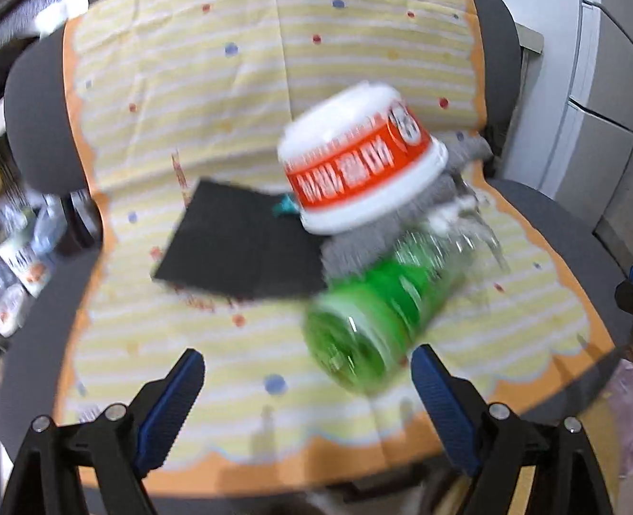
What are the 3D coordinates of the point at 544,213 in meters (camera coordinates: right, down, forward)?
(0.344, -0.072, 0.342)

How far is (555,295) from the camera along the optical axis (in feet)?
0.804

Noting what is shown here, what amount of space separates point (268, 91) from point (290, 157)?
151 millimetres

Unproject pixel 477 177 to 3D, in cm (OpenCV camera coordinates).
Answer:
(26.0, -13.2, 41.2)

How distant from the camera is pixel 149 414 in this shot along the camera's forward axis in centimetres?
6.3

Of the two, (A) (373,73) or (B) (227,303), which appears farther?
(A) (373,73)

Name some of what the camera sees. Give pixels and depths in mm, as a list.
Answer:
- striped yellow cloth [222, 97]: 296 mm
- green plastic bottle [375, 316]: 159 mm
- black flat sheet [236, 254]: 284 mm

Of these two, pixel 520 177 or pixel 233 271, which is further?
pixel 520 177

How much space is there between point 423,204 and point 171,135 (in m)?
0.304

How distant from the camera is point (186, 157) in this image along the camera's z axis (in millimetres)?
334

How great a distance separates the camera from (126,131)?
29.5 cm

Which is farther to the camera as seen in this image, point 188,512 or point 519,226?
point 519,226

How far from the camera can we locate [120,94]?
26.7 centimetres

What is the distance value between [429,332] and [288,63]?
0.314m

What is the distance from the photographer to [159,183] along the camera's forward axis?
1.130 feet

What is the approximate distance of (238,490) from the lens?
14.6 cm

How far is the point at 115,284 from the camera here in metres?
0.293

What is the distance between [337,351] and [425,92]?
34.8cm
